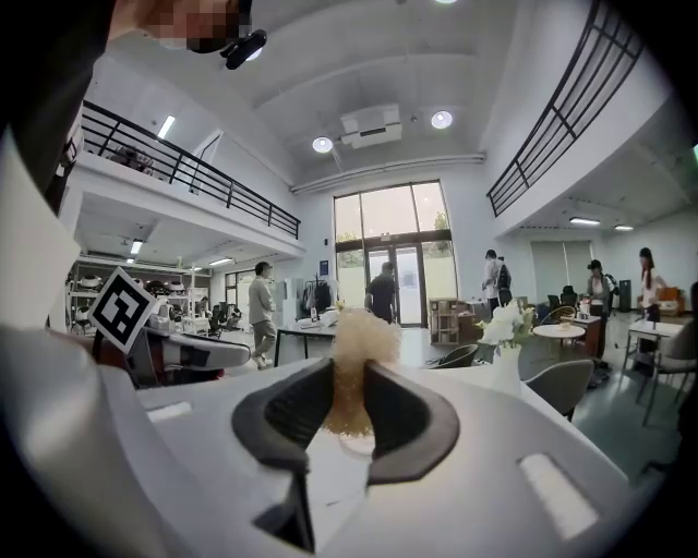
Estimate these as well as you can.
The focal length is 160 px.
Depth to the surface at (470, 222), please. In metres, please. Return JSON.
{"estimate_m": 3.91}
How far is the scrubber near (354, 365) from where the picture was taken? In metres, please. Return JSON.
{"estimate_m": 0.09}
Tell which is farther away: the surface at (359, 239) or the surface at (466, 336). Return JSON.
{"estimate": "surface at (359, 239)"}
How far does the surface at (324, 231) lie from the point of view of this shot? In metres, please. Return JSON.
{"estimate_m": 5.24}
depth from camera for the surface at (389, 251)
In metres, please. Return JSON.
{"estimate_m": 4.92}
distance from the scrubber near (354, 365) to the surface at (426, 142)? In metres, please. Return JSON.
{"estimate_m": 6.39}
